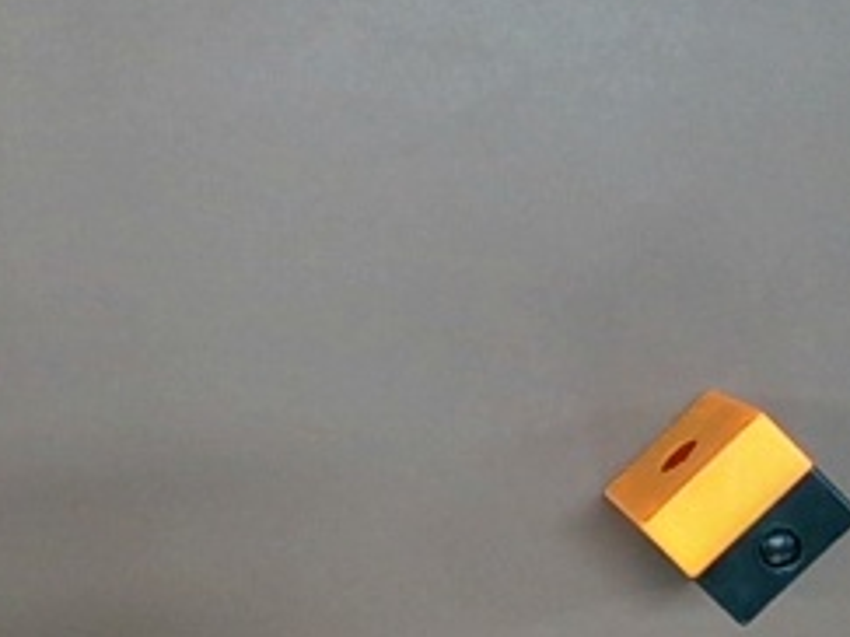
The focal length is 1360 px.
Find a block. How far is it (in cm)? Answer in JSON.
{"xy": [725, 491], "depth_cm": 57.6}
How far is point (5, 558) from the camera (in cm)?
67.0
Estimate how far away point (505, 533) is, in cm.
65.9
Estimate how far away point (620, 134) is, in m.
0.63
